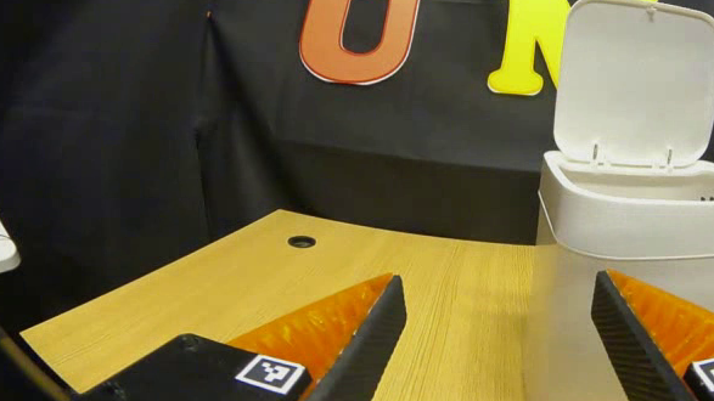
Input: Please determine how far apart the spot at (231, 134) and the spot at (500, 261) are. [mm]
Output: Approximately 682 millimeters.
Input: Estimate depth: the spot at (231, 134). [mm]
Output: Approximately 914 millimeters.
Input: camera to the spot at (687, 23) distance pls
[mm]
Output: Approximately 240 millimeters.
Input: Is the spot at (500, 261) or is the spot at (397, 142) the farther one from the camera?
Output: The spot at (397, 142).
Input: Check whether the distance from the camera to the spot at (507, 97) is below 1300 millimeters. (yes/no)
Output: Yes.
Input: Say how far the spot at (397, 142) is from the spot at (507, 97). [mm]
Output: Approximately 240 millimeters.
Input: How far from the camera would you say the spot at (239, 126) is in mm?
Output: Approximately 903 millimeters.
